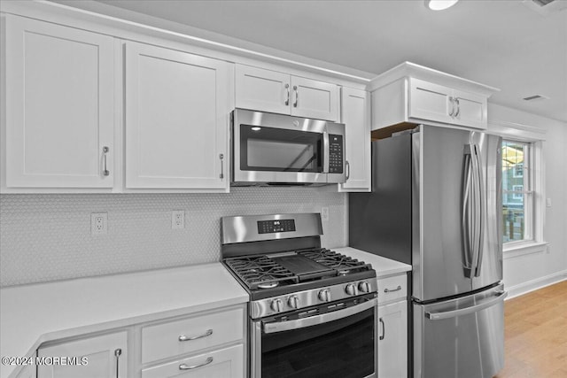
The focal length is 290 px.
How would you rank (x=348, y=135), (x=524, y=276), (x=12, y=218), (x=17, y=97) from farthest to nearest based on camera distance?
(x=524, y=276) → (x=348, y=135) → (x=12, y=218) → (x=17, y=97)

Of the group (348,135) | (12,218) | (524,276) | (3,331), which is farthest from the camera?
(524,276)

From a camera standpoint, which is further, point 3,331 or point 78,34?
point 78,34

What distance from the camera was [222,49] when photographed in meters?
1.75

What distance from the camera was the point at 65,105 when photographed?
142 cm

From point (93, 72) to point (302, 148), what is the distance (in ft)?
4.04

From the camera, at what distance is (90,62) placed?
147cm

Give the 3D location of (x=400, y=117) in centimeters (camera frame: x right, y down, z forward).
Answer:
(85, -52, 212)

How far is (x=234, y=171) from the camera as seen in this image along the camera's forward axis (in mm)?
1758

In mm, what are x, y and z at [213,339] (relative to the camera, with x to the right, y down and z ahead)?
(-338, 723, 1411)

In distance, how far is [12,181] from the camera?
1323 mm

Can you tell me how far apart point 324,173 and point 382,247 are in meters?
0.75

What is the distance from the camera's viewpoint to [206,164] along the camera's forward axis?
1.74 metres

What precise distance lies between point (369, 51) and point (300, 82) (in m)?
0.76

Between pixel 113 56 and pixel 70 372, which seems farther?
pixel 113 56

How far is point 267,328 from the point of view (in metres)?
1.46

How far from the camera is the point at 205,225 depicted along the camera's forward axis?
2.06m

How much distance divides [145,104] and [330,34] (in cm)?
136

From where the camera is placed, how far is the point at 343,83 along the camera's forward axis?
2.20m

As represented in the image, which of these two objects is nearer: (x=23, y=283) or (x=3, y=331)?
(x=3, y=331)

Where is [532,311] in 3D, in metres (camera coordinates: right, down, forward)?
(2.98, 1.47, 3.53)

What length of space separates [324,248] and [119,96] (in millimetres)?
1829

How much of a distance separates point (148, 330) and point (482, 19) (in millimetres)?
2599
